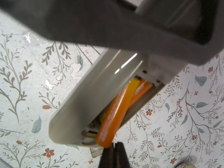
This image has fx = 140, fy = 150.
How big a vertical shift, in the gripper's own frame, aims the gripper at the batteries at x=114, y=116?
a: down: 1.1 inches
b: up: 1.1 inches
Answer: b
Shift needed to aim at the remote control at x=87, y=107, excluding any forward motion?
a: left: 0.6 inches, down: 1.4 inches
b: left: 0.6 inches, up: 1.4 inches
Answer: b
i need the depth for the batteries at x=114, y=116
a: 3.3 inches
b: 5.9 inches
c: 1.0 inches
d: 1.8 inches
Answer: a
